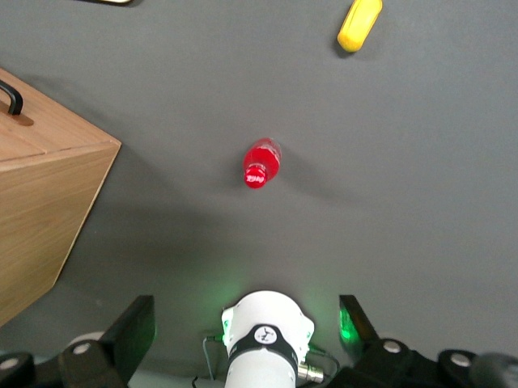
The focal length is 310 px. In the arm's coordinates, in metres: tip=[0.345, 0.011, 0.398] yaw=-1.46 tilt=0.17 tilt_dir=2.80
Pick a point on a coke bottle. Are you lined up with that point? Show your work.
Coke bottle: pixel (261, 163)
Spot straight below the gripper: (271, 175)
Gap right in the image ≈ -0.013 m
Gap up in the image ≈ 0.020 m
Image right, in the arm's axes = (cos(yaw), sin(yaw)) = (cos(-1.46), sin(-1.46)) = (0.111, -0.994)
Image up, in the arm's axes = (-sin(yaw), cos(yaw)) = (0.994, 0.111)
Move = gap right × image right + gap up × image up = -0.013 × (0.111, -0.994) + 0.020 × (0.994, 0.111) = (0.018, 0.015) m
New position = tip + move = (0.345, 0.011) + (0.018, 0.015) = (0.363, 0.026) m
Length of the move = √(0.018² + 0.015²) = 0.023 m
Lined up (within 0.02 m)? 0.023 ≥ 0.02, so no
